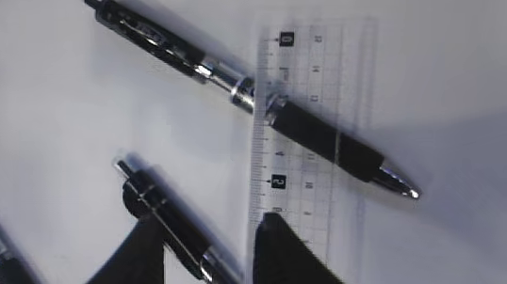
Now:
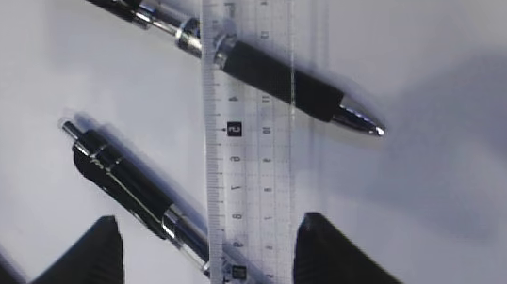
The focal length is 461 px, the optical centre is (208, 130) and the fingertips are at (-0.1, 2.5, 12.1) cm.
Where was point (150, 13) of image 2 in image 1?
[209, 71]
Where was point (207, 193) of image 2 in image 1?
[247, 240]
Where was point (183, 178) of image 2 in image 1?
[223, 223]
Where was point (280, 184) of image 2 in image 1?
[318, 237]
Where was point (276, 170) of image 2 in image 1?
[316, 223]
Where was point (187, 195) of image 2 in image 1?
[225, 240]
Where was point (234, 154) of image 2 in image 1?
[277, 204]
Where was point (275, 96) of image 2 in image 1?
[320, 154]
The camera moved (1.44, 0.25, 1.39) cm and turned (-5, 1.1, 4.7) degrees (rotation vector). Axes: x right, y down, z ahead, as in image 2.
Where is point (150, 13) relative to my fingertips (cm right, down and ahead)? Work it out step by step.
In image 1: (209, 71)
Lens distortion: small
Corrected for the turn = (209, 71) rotated by (5, -1.1, -4.7) degrees = (194, 30)
Disparity in x = 194 - 150 = 44 px
Pixels from centre = 194 - 208 = -14 px
Depth = (focal length × move right - pixels from centre × move ahead) / disparity = (461 × 1.44 - (-14) × 1.39) / 44 = (663.84 - (-19.46)) / 44 = 683.3 / 44 = 15.5 cm
Right of the camera = (x - centre x) × depth / focal length = (150 - 208) × 15.5 / 461 = -2.0 cm
Down from the camera = (y - centre y) × depth / focal length = (13 - 130) × 15.5 / 461 = -3.9 cm
From the fingertips = (right, down, depth) - fingertips = (-2.0, -3.9, 15.5) - (-0.1, 2.5, 12.1) = (-1.9, -6.4, 3.4) cm
If I closed now, would that point be between the fingertips? no
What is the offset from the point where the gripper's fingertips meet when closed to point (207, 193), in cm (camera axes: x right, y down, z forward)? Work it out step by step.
In image 1: (247, 240)
Lens distortion: small
Corrected for the turn = (247, 240) rotated by (5, -1.1, -4.7) degrees = (245, 195)
Disparity in x = 245 - 207 = 38 px
Pixels from centre = 245 - 208 = 37 px
Depth = (focal length × move right - pixels from centre × move ahead) / disparity = (461 × 1.44 - 37 × 1.39) / 38 = (663.84 - 51.43) / 38 = 612.41 / 38 = 16.1 cm
Right of the camera = (x - centre x) × depth / focal length = (207 - 208) × 16.1 / 461 = 0.0 cm
Down from the camera = (y - centre y) × depth / focal length = (193 - 130) × 16.1 / 461 = 2.2 cm
From the fingertips = (right, down, depth) - fingertips = (0.0, 2.2, 16.1) - (-0.1, 2.5, 12.1) = (0.1, -0.3, 4.0) cm
If I closed now, would that point be between the fingertips? no
